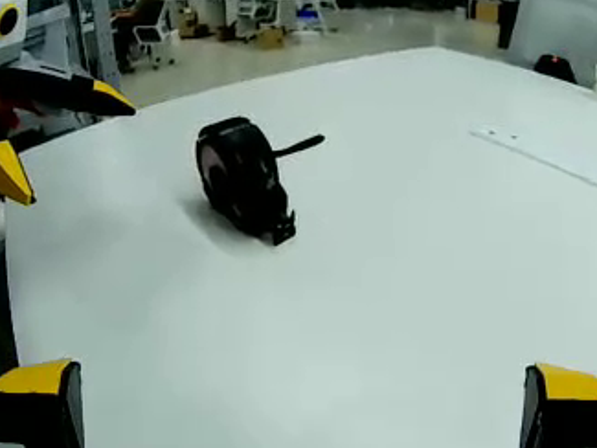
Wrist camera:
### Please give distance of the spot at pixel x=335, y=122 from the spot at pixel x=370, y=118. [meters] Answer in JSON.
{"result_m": 0.054}

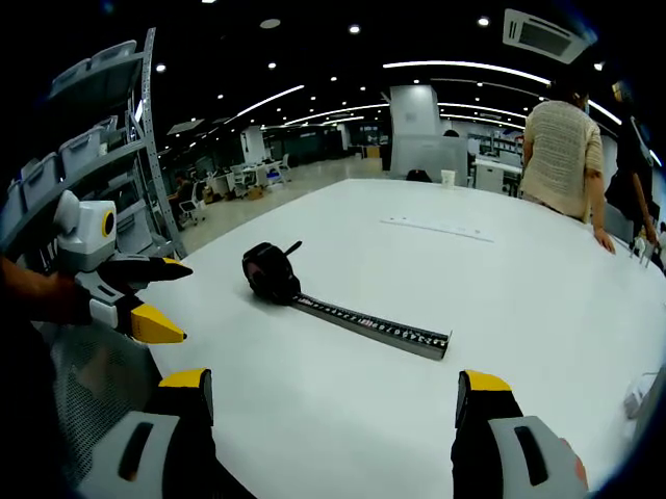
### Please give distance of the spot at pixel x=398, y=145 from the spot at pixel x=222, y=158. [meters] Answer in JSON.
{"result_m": 5.746}

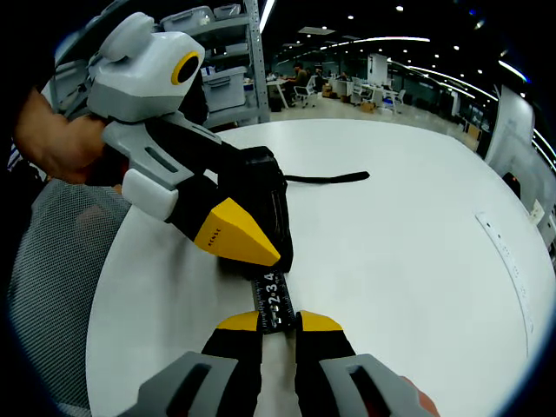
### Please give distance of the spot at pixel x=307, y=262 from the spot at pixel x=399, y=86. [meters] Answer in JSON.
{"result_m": 6.122}

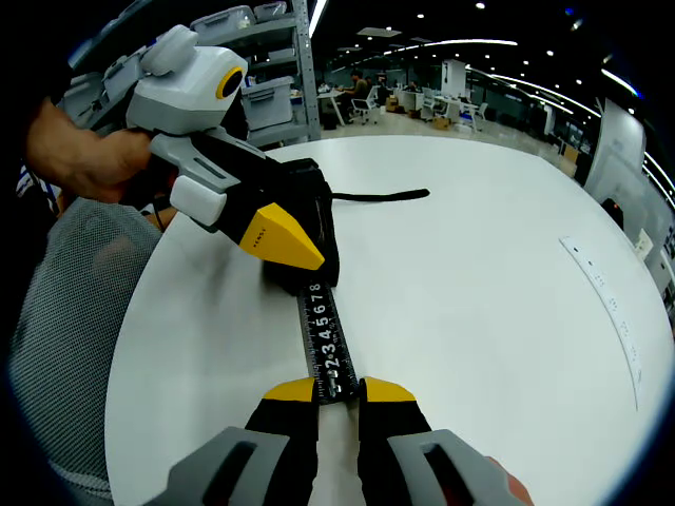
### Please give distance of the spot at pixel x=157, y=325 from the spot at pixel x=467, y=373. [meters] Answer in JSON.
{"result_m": 0.267}

